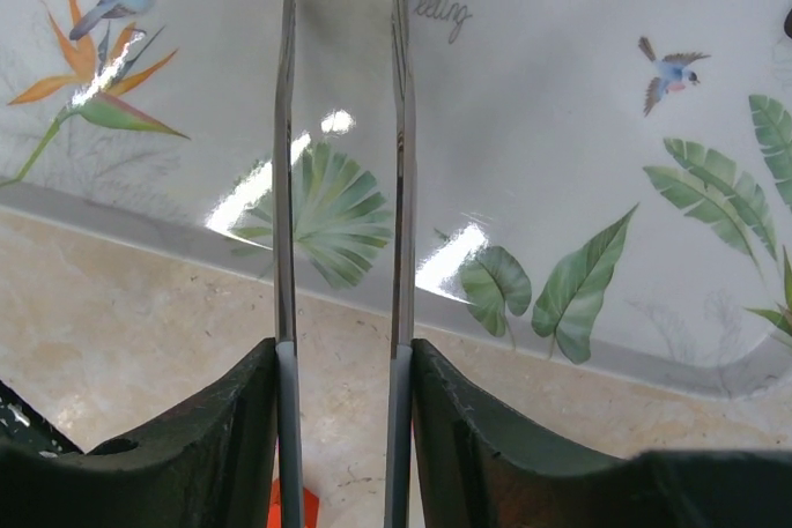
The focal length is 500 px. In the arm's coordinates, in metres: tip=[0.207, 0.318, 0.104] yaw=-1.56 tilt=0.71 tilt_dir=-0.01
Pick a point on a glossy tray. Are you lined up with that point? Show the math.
Glossy tray: at (635, 124)
Spot straight below the gripper: (348, 302)
Offset right in the picture ≈ 0.123 m
Offset up in the picture ≈ 0.077 m
Picture right, in the arm's axes = (cos(yaw), sin(yaw)) = (cos(-1.56), sin(-1.56)) = (0.011, -1.000)
Picture up, in the arm's axes = (-sin(yaw), cos(yaw)) = (1.000, 0.011)
Move = offset right · picture right + offset up · picture up = 0.123 · (0.011, -1.000) + 0.077 · (1.000, 0.011) = (0.078, -0.122) m
Target = tip + move = (0.207, 0.318) + (0.078, -0.122) = (0.285, 0.196) m
Length of the move = √(0.078² + (-0.122)²) = 0.145 m
Lined up (within 0.02 m)? 0.145 ≥ 0.02, so no
